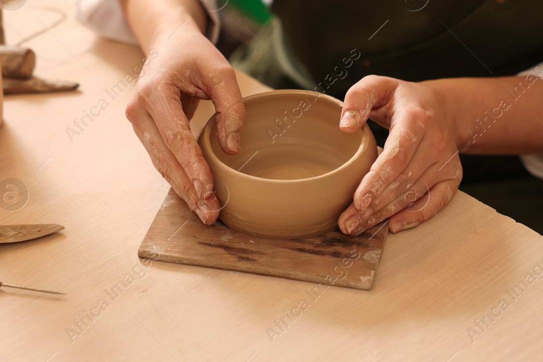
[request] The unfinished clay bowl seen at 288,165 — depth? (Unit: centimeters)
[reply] 77.3 centimetres.
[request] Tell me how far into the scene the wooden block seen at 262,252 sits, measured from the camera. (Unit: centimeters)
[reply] 68.4 centimetres.
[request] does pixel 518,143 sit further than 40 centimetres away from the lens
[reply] Yes.
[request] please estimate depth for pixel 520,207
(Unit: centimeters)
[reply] 93.5 centimetres.
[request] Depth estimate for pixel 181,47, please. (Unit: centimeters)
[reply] 76.5 centimetres.
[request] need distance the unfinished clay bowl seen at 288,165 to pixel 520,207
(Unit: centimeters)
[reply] 28.5 centimetres.
